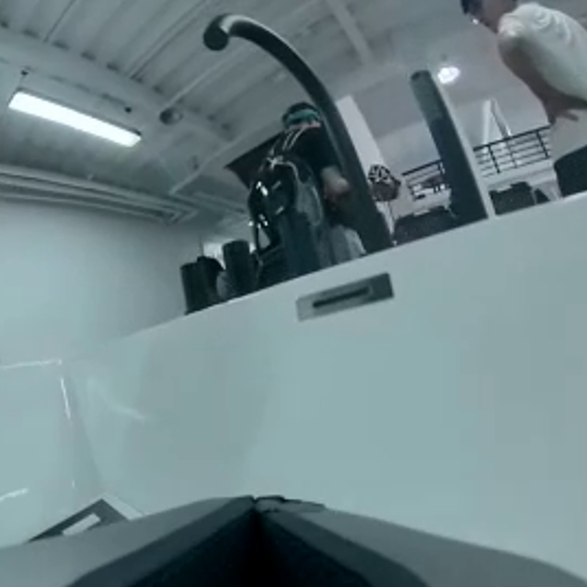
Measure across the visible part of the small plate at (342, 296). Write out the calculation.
True span ~ 10.2 cm
Opposite edges: (299, 308), (390, 285)
Span in pixels = sqrt((390 - 299)**2 + (308 - 285)**2) = 94 px
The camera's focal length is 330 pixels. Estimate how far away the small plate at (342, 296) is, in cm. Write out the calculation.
Distance = focal length * true span / span in pixels = 330 * 10.2 / 94 = 35.8 cm
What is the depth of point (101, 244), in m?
3.605
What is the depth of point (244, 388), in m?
0.421
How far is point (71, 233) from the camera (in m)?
3.311
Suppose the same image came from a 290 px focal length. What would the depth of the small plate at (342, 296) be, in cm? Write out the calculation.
Distance = focal length * true span / span in pixels = 290 * 10.2 / 94 = 31.5 cm
